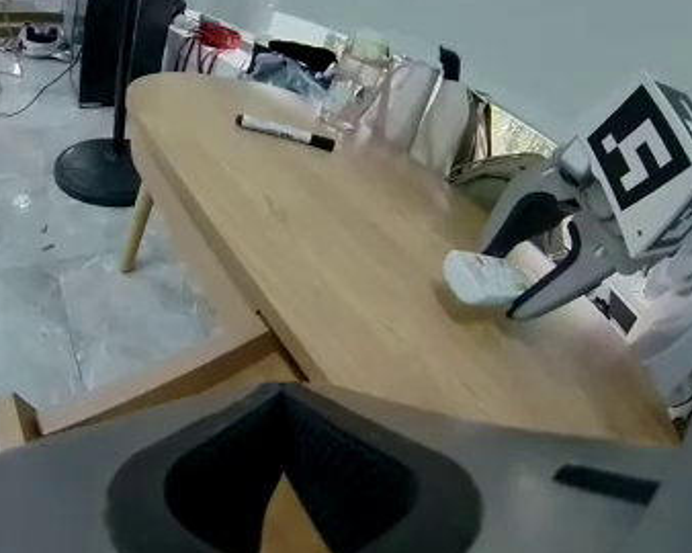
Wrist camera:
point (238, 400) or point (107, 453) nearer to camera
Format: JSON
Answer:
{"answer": "point (107, 453)"}
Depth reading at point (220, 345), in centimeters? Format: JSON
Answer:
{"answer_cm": 19.6}
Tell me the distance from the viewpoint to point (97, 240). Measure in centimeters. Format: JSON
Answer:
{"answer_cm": 61.5}
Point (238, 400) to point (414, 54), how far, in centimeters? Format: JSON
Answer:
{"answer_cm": 97.0}
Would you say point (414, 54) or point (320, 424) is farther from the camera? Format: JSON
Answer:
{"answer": "point (414, 54)"}
